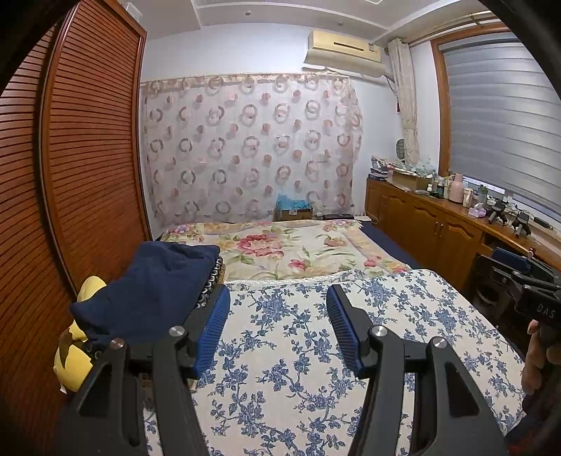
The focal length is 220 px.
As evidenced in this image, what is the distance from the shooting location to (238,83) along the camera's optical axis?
5.517ft

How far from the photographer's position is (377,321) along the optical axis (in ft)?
1.131

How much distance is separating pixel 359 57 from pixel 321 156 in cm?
121.8

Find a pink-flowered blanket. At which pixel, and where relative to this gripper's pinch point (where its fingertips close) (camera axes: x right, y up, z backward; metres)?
(281, 249), offset (0.014, -0.055, -1.079)

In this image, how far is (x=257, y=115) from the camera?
1.845 meters

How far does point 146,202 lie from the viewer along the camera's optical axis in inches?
76.67

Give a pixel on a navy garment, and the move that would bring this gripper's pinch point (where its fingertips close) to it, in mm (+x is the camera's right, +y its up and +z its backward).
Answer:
(154, 287), offset (-182, -45, -142)

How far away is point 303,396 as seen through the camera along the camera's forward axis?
223 mm

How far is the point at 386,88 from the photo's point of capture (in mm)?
1868

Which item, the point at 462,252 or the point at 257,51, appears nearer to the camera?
the point at 462,252

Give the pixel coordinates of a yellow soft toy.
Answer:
[75,361]

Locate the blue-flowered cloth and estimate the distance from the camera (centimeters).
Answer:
[298, 351], 29.8 centimeters

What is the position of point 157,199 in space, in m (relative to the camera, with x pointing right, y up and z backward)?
(-1.253, 0.345, -1.964)

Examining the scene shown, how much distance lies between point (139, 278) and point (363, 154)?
239.0 centimetres

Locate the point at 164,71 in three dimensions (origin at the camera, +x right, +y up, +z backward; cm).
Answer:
(-115.2, 162.1, -148.0)

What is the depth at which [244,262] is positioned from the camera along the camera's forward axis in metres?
1.074

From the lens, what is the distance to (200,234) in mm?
1331

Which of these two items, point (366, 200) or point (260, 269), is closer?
point (260, 269)

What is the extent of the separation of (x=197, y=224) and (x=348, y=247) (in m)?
1.015

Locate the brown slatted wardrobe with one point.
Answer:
[71, 175]

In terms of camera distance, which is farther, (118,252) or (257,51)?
(257,51)

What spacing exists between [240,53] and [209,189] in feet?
4.774
